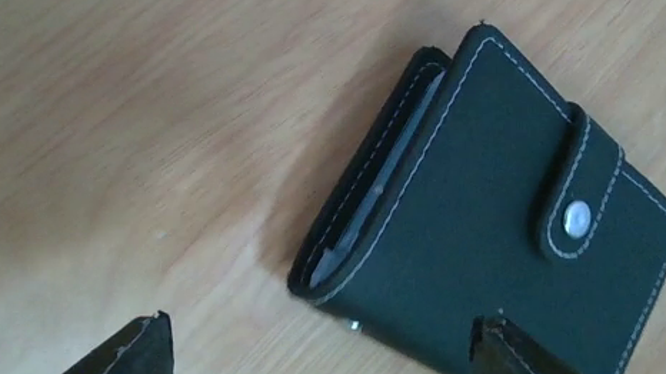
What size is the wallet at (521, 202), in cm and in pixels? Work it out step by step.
Real span ≈ 7.8 cm
Edge pixels: (430, 366), (576, 106)
Span in pixels = √((576 − 430)² + (366 − 106)²) = 298 px
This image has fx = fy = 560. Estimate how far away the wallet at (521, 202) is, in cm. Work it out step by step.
Distance from the camera = focal length × real span / span in pixels = 560 × 7.8 / 298 = 14.7 cm
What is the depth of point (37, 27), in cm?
10.8
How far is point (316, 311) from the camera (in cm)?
14.4
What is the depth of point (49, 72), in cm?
11.0
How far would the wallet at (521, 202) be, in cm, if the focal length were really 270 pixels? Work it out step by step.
Distance from the camera = focal length × real span / span in pixels = 270 × 7.8 / 298 = 7.1 cm
